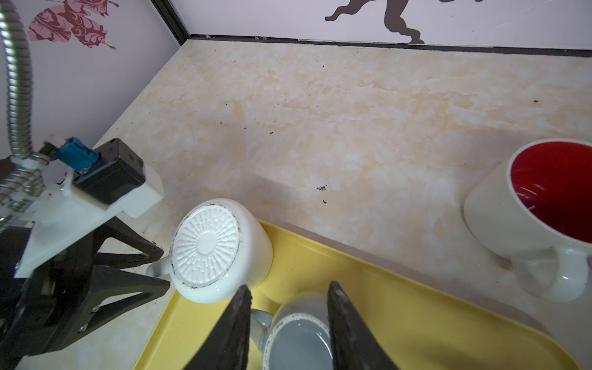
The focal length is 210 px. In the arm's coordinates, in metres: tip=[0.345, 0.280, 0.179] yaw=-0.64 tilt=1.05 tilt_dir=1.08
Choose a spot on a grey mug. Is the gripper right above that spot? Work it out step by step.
Grey mug: pixel (297, 339)
Where the gripper would land: (312, 304)
Gap right in the picture ≈ -0.011 m
Gap up in the picture ≈ -0.019 m
Picture right, in the arm's axes = (cos(yaw), sin(yaw)) = (cos(-0.64), sin(-0.64)) = (0.802, -0.597)
Picture up, in the arm's axes = (-sin(yaw), cos(yaw)) = (0.597, 0.802)
Move = gap right · picture right + gap up · picture up = -0.011 · (0.802, -0.597) + (-0.019) · (0.597, 0.802) = (-0.020, -0.009) m
Goal = tip + move = (0.345, 0.280) + (-0.020, -0.009) = (0.325, 0.271) m
Length of the move = √((-0.020)² + (-0.009)²) = 0.022 m
Lined up (within 0.02 m)? 0.022 ≥ 0.02, so no
